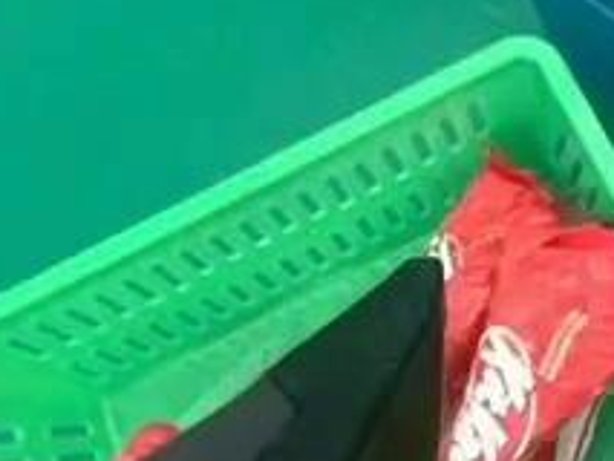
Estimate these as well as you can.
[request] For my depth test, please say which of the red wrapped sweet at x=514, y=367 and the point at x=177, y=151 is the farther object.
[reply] The point at x=177, y=151
